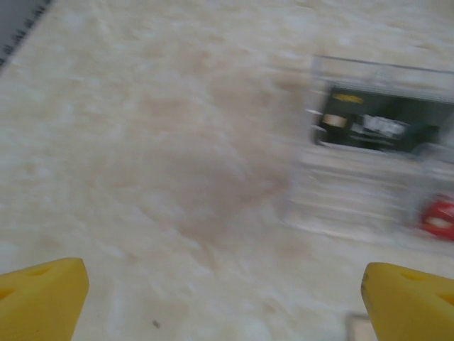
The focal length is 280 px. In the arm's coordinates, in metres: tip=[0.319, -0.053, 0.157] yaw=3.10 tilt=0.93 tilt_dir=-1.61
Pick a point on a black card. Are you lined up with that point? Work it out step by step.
Black card: at (373, 128)
Going straight down, the gripper lands at: (224, 299)
Offset right in the picture ≈ 0.108 m
Offset up in the picture ≈ 0.112 m
Picture right, in the arm's axes = (cos(yaw), sin(yaw)) = (cos(3.10), sin(3.10)) = (-0.999, 0.042)
Picture up, in the arm's axes = (-sin(yaw), cos(yaw)) = (-0.042, -0.999)
Move = offset right · picture right + offset up · picture up = 0.108 · (-0.999, 0.042) + 0.112 · (-0.042, -0.999) = (-0.113, -0.107) m
Goal = tip + move = (0.319, -0.053) + (-0.113, -0.107) = (0.206, -0.160) m
Length of the move = √((-0.113)² + (-0.107)²) = 0.156 m
Lined up (within 0.02 m)? 0.156 ≥ 0.02, so no
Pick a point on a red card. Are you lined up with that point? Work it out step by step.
Red card: at (440, 217)
Going straight down, the gripper lands at: (224, 299)
Offset right in the picture ≈ 0.160 m
Offset up in the picture ≈ 0.055 m
Picture right, in the arm's axes = (cos(yaw), sin(yaw)) = (cos(3.10), sin(3.10)) = (-0.999, 0.042)
Picture up, in the arm's axes = (-sin(yaw), cos(yaw)) = (-0.042, -0.999)
Move = offset right · picture right + offset up · picture up = 0.160 · (-0.999, 0.042) + 0.055 · (-0.042, -0.999) = (-0.162, -0.048) m
Goal = tip + move = (0.319, -0.053) + (-0.162, -0.048) = (0.157, -0.101) m
Length of the move = √((-0.162)² + (-0.048)²) = 0.169 m
Lined up (within 0.02 m)? 0.169 ≥ 0.02, so no
